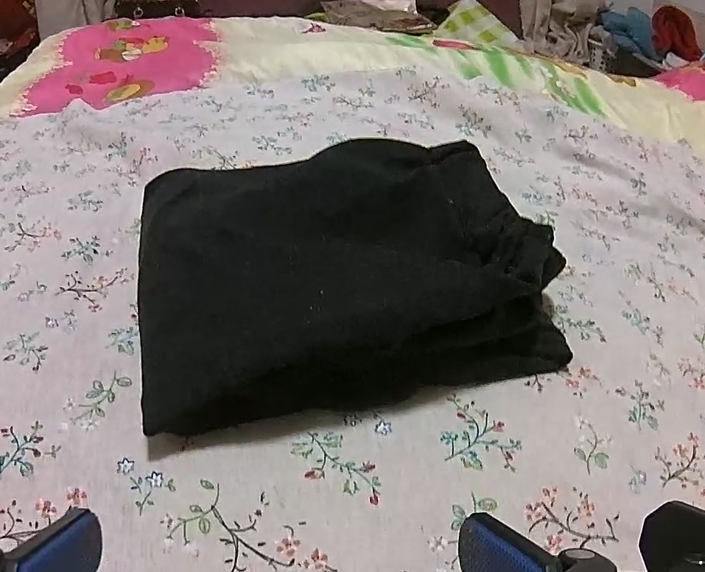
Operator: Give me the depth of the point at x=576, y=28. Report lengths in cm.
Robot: Roughly 190.8 cm.
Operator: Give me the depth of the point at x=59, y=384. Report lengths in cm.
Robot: Roughly 27.5 cm.
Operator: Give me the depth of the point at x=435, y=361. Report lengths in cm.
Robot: Roughly 29.1 cm.
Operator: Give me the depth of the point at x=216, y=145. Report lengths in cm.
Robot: Roughly 53.2 cm.
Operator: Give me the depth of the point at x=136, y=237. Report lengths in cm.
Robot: Roughly 40.8 cm.
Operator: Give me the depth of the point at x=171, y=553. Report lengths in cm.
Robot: Roughly 20.6 cm.
